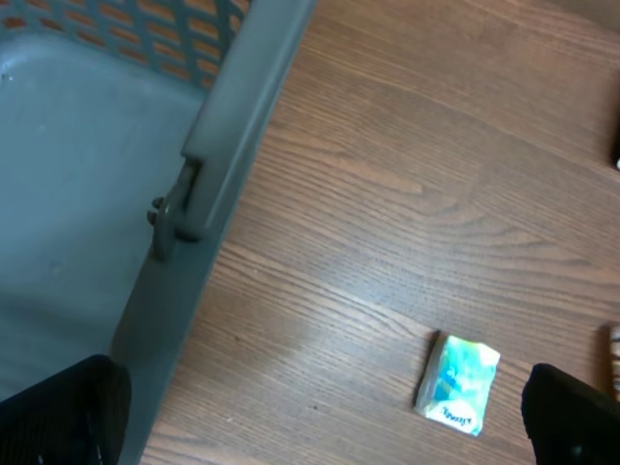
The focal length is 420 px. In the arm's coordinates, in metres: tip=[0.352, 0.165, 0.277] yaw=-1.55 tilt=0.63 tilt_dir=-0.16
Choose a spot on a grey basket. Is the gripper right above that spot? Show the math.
Grey basket: pixel (69, 89)
Spot straight below the gripper: (279, 322)
Error right in the image ~ -0.196 m
Error up in the image ~ 0.206 m
Image right, in the arm's axes = (cos(yaw), sin(yaw)) = (cos(-1.55), sin(-1.55)) = (0.021, -1.000)
Image up, in the arm's axes = (-sin(yaw), cos(yaw)) = (1.000, 0.021)
Move = error right * image right + error up * image up = -0.196 * (0.021, -1.000) + 0.206 * (1.000, 0.021) = (0.202, 0.200) m
New position = tip + move = (0.352, 0.165) + (0.202, 0.200) = (0.554, 0.365) m
Length of the move = sqrt(0.202**2 + 0.200**2) = 0.284 m
Lined up (within 0.02 m)? 0.284 >= 0.02, so no
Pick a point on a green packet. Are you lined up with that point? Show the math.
Green packet: pixel (459, 375)
Spot straight below the gripper: (279, 322)
Error right in the image ~ 0.150 m
Error up in the image ~ -0.043 m
Image right, in the arm's axes = (cos(yaw), sin(yaw)) = (cos(-1.55), sin(-1.55)) = (0.021, -1.000)
Image up, in the arm's axes = (-sin(yaw), cos(yaw)) = (1.000, 0.021)
Move = error right * image right + error up * image up = 0.150 * (0.021, -1.000) + (-0.043) * (1.000, 0.021) = (-0.040, -0.151) m
New position = tip + move = (0.352, 0.165) + (-0.040, -0.151) = (0.312, 0.014) m
Length of the move = sqrt((-0.040)**2 + (-0.151)**2) = 0.156 m
Lined up (within 0.02 m)? 0.156 >= 0.02, so no
